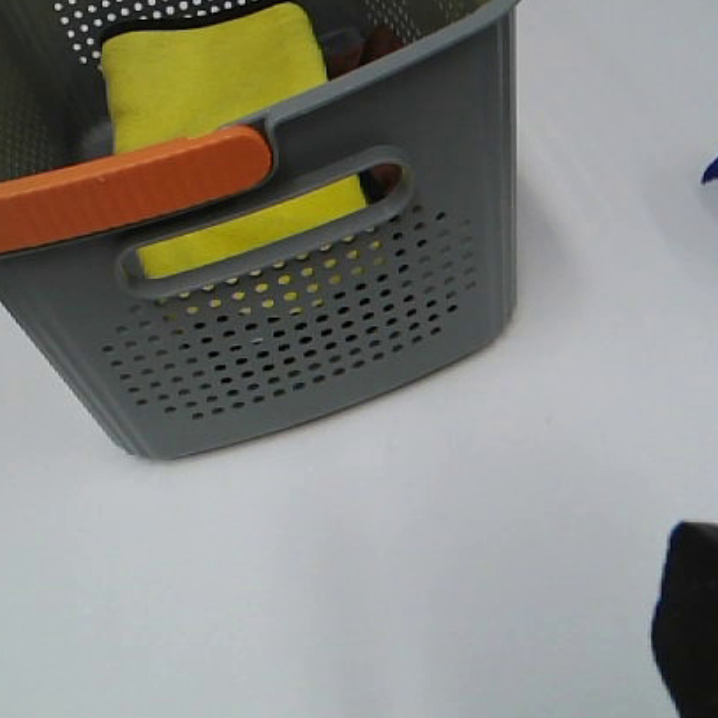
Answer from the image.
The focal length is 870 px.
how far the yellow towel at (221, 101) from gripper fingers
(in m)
It measures 0.444 m.
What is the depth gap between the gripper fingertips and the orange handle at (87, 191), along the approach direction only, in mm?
Estimated 188 mm.
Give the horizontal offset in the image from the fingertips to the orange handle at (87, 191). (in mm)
72 mm left or so.
